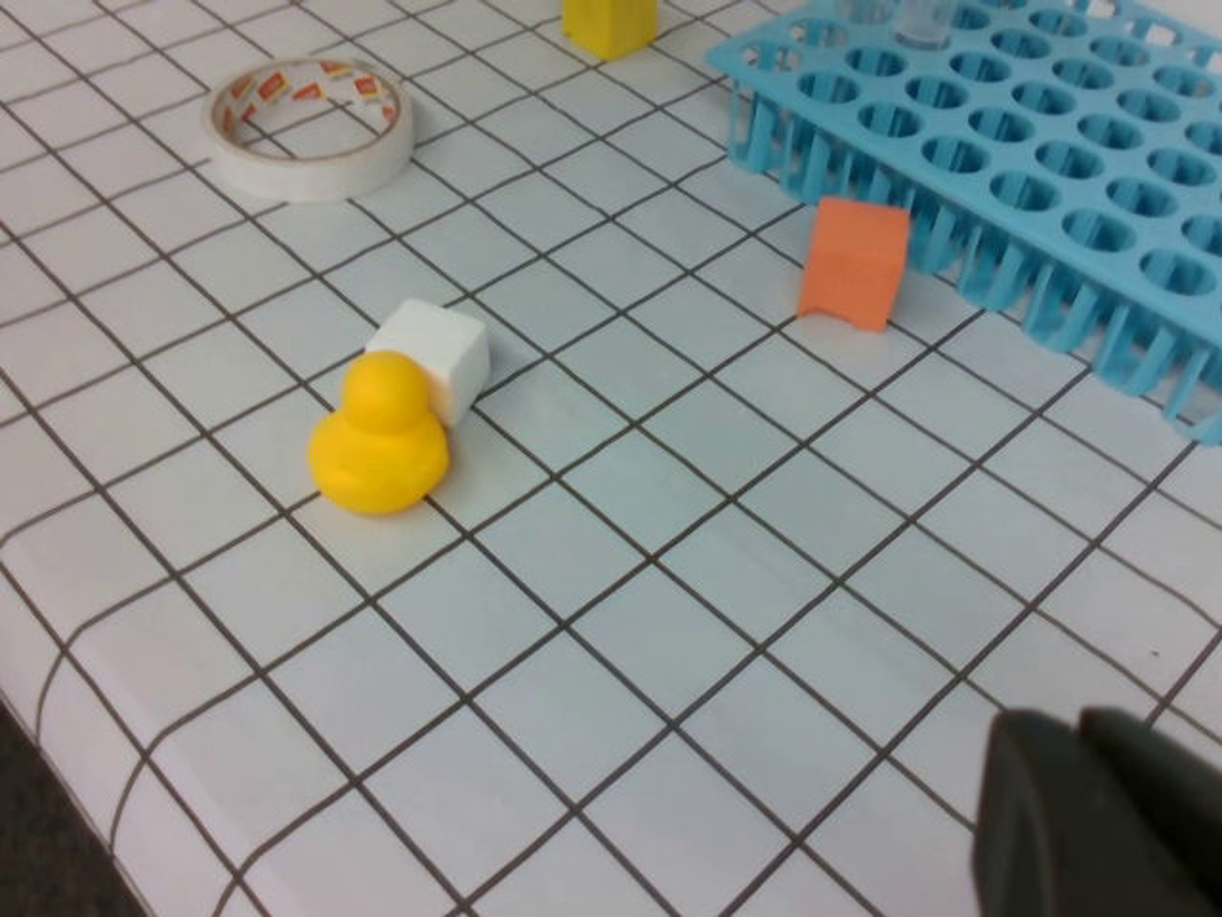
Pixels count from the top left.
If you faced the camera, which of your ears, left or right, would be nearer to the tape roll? Right.
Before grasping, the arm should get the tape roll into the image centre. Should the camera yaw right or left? Left.
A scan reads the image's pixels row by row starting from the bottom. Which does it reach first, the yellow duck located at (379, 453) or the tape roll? The yellow duck.
